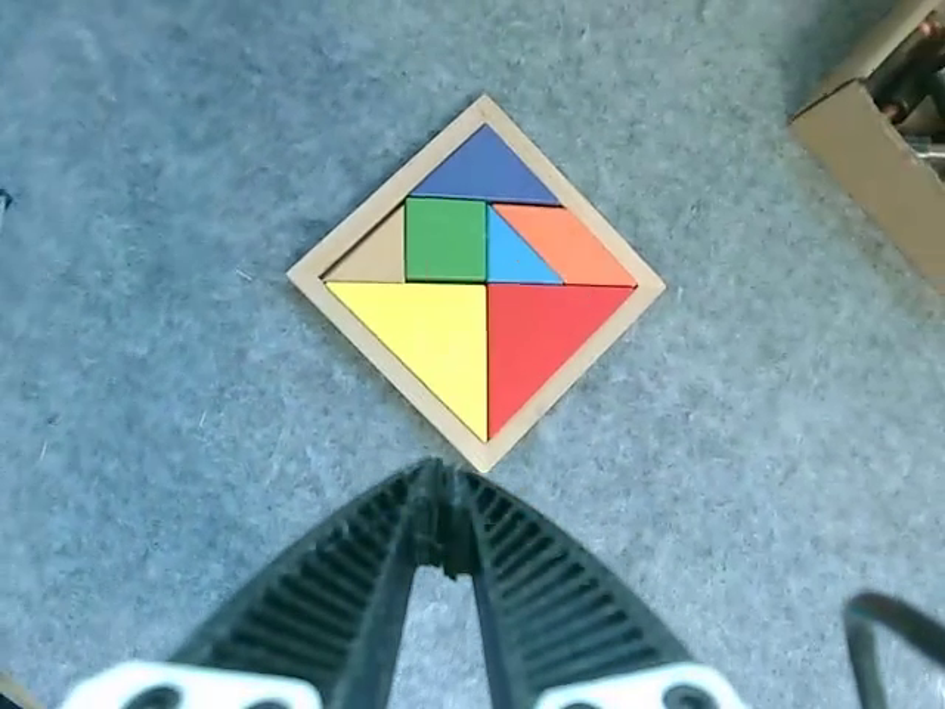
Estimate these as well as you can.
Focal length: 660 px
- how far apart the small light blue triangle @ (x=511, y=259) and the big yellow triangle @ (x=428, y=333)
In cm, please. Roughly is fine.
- around 5 centimeters
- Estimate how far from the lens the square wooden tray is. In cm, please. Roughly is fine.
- around 29 centimeters
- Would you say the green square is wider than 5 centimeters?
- nope
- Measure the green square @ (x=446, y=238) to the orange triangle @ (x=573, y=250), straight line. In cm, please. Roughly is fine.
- around 6 centimeters
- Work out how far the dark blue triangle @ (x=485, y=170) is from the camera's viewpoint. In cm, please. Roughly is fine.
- around 30 centimeters
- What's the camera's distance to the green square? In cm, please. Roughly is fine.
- around 29 centimeters
